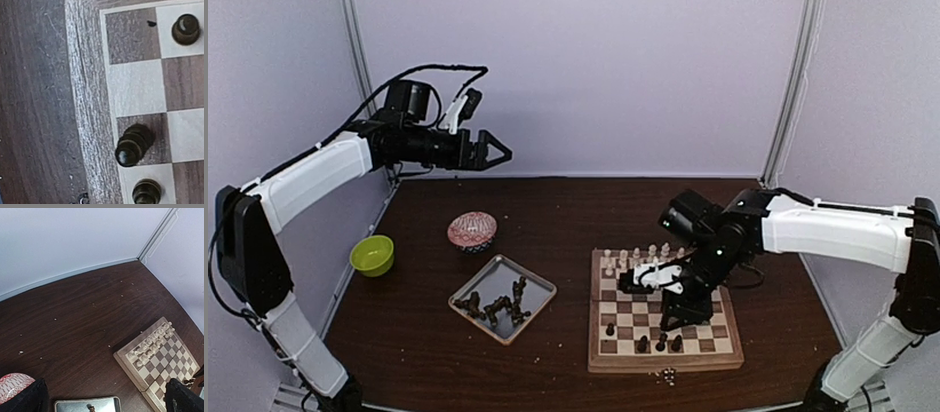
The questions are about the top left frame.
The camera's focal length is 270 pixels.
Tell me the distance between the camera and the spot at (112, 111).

158 millimeters

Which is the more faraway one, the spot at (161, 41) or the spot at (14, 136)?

the spot at (14, 136)

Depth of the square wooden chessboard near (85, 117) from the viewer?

163 millimeters

